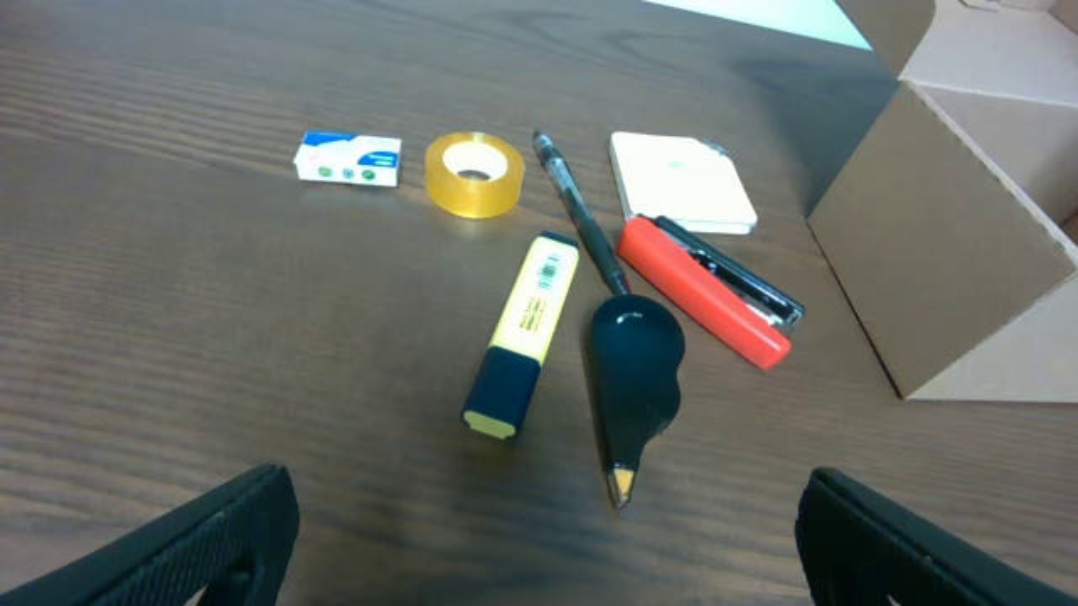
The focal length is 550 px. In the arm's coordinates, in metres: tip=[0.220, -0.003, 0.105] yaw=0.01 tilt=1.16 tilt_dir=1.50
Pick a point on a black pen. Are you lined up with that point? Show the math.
Black pen: pixel (597, 246)
Spot straight below the gripper: below the image
Error right in the image: about 0.050 m
Error up in the image: about 0.178 m
Image right, in the arm's axes = (cos(yaw), sin(yaw)) = (cos(0.01), sin(0.01)) = (1.000, 0.010)
Image up, in the arm's axes = (-sin(yaw), cos(yaw)) = (-0.010, 1.000)
Move = error right * image right + error up * image up = 0.050 * (1.000, 0.010) + 0.178 * (-0.010, 1.000) = (0.048, 0.178) m
Goal = tip + move = (0.220, -0.003) + (0.048, 0.178) = (0.268, 0.175) m
Distance to move = sqrt(0.048^2 + 0.178^2) = 0.184 m
Lined up (within 0.02 m)? 0.184 >= 0.02, so no
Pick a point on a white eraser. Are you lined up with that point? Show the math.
White eraser: pixel (339, 157)
Spot straight below the gripper: below the image
Error right in the image: about -0.093 m
Error up in the image: about 0.213 m
Image right, in the arm's axes = (cos(yaw), sin(yaw)) = (cos(0.01), sin(0.01)) = (1.000, 0.010)
Image up, in the arm's axes = (-sin(yaw), cos(yaw)) = (-0.010, 1.000)
Move = error right * image right + error up * image up = -0.093 * (1.000, 0.010) + 0.213 * (-0.010, 1.000) = (-0.095, 0.212) m
Goal = tip + move = (0.220, -0.003) + (-0.095, 0.212) = (0.125, 0.209) m
Distance to move = sqrt((-0.095)^2 + 0.212^2) = 0.232 m
Lined up (within 0.02 m)? 0.232 >= 0.02, so no
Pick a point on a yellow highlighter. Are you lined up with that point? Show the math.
Yellow highlighter: pixel (496, 406)
Spot straight below the gripper: below the image
Error right in the image: about 0.001 m
Error up in the image: about 0.073 m
Image right, in the arm's axes = (cos(yaw), sin(yaw)) = (cos(0.01), sin(0.01)) = (1.000, 0.010)
Image up, in the arm's axes = (-sin(yaw), cos(yaw)) = (-0.010, 1.000)
Move = error right * image right + error up * image up = 0.001 * (1.000, 0.010) + 0.073 * (-0.010, 1.000) = (0.000, 0.073) m
Goal = tip + move = (0.220, -0.003) + (0.000, 0.073) = (0.220, 0.070) m
Distance to move = sqrt(0.000^2 + 0.073^2) = 0.073 m
Lined up (within 0.02 m)? 0.073 >= 0.02, so no
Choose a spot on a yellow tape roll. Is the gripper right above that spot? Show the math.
Yellow tape roll: pixel (474, 162)
Spot straight below the gripper: below the image
Error right in the image: about -0.022 m
Error up in the image: about 0.226 m
Image right, in the arm's axes = (cos(yaw), sin(yaw)) = (cos(0.01), sin(0.01)) = (1.000, 0.010)
Image up, in the arm's axes = (-sin(yaw), cos(yaw)) = (-0.010, 1.000)
Move = error right * image right + error up * image up = -0.022 * (1.000, 0.010) + 0.226 * (-0.010, 1.000) = (-0.024, 0.226) m
Goal = tip + move = (0.220, -0.003) + (-0.024, 0.226) = (0.196, 0.223) m
Distance to move = sqrt((-0.024)^2 + 0.226^2) = 0.227 m
Lined up (within 0.02 m)? 0.227 >= 0.02, so no
